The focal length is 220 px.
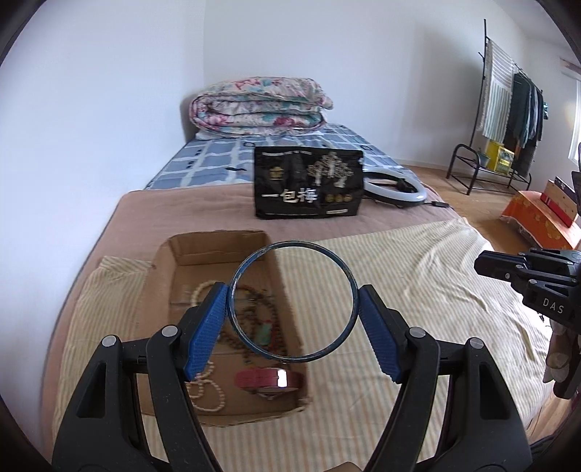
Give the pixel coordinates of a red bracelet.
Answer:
(267, 378)

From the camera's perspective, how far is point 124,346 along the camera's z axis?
0.203 feet

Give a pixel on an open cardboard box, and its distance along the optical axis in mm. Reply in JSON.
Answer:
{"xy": [217, 243], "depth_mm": 336}

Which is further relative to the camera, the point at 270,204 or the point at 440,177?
the point at 440,177

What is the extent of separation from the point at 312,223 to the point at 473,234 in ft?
1.458

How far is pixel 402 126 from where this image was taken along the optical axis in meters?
1.612

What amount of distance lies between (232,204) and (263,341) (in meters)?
0.345

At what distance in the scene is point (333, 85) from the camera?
1375mm

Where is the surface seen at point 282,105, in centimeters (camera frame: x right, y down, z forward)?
(-4.3, -62.8, 101.8)

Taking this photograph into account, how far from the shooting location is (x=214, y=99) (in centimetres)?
91.6

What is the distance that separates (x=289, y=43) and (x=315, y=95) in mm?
641

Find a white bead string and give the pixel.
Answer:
(206,391)

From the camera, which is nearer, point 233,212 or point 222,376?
point 222,376

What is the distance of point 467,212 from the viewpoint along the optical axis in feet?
4.035

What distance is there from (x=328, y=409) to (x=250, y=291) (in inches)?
7.59

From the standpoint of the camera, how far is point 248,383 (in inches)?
6.62

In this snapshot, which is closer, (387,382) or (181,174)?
(387,382)

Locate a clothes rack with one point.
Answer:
(508, 108)

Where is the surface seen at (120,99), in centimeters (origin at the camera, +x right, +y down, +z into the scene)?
(-47.8, -36.4, 41.1)

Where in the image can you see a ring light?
(393, 189)

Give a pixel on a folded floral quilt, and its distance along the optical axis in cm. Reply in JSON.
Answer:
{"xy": [260, 107], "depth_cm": 101.1}

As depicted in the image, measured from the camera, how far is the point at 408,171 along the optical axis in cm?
79.6

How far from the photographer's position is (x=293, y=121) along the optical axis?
1.082m
